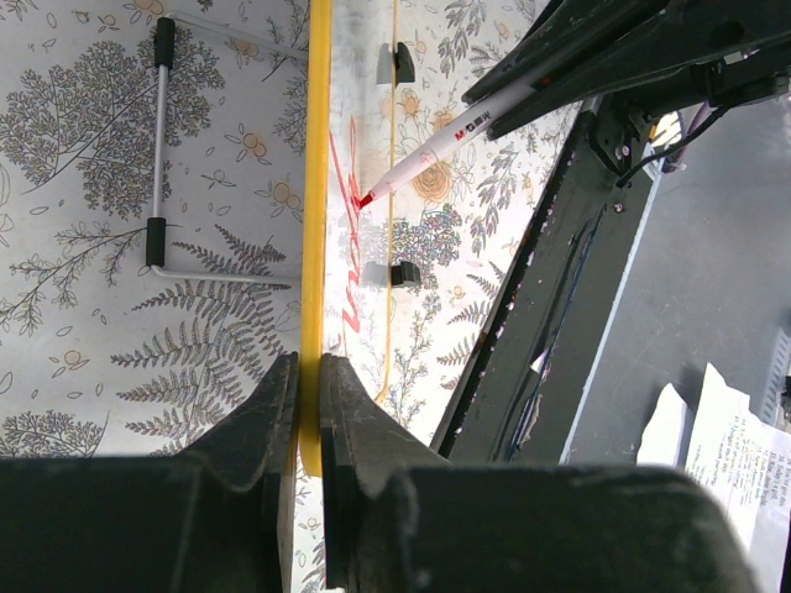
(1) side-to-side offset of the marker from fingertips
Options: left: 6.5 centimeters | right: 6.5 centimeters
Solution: right: 6.5 centimeters
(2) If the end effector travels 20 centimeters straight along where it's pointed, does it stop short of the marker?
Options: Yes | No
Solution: No
